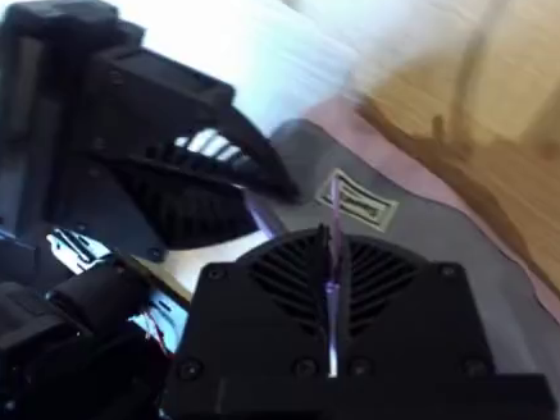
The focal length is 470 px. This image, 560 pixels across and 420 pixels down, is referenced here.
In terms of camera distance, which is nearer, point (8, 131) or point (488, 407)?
point (488, 407)

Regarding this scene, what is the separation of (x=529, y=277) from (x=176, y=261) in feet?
0.982

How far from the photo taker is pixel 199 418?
100 mm

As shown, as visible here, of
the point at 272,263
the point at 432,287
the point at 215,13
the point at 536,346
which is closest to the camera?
the point at 432,287

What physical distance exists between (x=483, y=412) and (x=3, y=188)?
0.195m

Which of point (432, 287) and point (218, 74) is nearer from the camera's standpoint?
point (432, 287)

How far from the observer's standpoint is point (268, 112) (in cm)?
31.8

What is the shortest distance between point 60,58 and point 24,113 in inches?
1.00

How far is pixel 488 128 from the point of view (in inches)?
9.57

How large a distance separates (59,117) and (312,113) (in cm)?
12.7

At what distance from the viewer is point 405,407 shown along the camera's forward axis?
0.309ft

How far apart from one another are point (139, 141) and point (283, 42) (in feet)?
0.444

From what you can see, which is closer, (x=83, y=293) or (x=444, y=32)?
(x=444, y=32)

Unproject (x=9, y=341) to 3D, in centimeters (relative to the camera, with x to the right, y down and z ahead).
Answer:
(-19.7, 9.7, 36.7)

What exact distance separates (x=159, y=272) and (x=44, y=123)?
286 millimetres

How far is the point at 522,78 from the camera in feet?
0.739

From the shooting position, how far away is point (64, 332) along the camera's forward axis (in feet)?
1.331

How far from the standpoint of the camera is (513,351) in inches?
8.55

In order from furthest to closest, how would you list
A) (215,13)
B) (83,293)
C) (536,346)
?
1. (83,293)
2. (215,13)
3. (536,346)

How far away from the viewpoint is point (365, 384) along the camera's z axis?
0.326 feet

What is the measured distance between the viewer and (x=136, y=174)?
0.214 meters

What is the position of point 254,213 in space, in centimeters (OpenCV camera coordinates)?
(-1.2, 0.1, 22.5)

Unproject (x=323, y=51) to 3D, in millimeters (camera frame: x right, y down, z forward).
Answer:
(26, -95, 280)
